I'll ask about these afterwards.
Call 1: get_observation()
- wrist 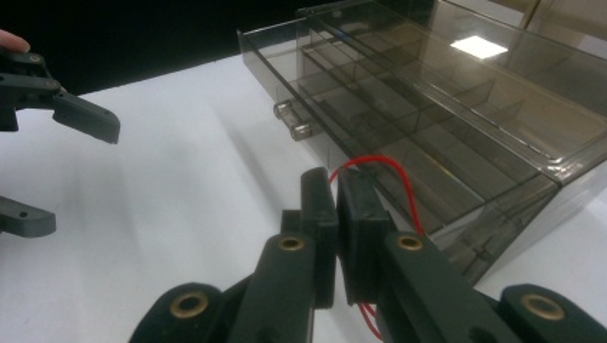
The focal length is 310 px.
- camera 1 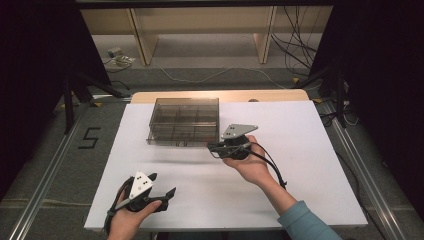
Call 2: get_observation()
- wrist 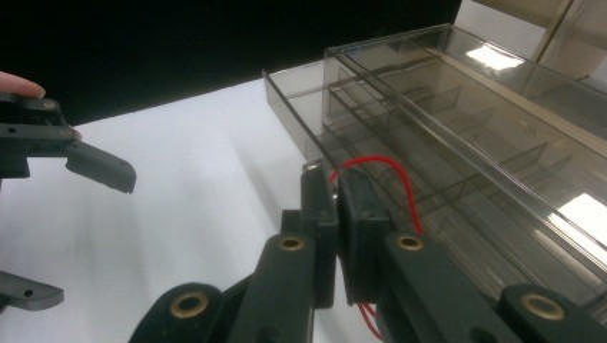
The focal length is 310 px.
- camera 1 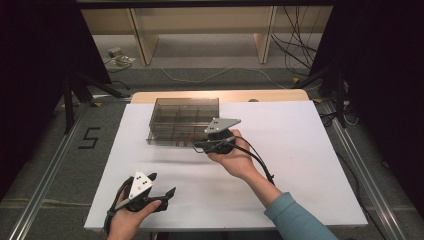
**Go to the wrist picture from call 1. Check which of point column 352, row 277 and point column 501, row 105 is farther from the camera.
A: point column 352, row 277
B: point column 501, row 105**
B

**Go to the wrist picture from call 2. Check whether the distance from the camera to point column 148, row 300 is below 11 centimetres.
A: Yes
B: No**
B

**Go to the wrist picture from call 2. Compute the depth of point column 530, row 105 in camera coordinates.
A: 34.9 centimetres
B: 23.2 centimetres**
B

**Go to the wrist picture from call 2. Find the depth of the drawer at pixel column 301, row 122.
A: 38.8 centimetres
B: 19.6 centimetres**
B

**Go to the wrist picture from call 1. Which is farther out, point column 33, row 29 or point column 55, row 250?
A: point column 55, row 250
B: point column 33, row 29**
B

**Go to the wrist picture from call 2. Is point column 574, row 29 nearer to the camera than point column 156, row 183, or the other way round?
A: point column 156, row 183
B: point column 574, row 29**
A

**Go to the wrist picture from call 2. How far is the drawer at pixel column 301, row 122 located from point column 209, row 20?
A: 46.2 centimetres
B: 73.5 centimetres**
B

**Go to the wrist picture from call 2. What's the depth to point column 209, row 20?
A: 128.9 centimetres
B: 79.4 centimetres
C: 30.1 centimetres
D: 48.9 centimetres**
B

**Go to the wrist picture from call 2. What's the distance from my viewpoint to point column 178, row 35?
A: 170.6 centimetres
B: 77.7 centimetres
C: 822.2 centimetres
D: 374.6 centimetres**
B

